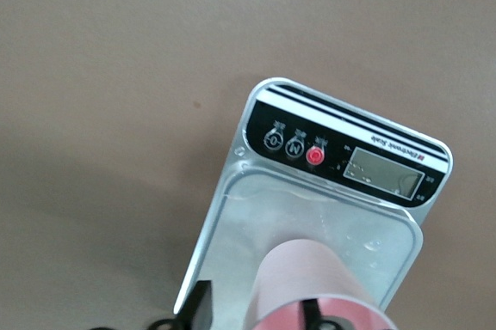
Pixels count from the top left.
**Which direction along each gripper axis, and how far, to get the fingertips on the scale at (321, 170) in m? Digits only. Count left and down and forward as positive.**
(-0.041, -0.060, 0.065)

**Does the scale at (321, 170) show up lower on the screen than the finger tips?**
no

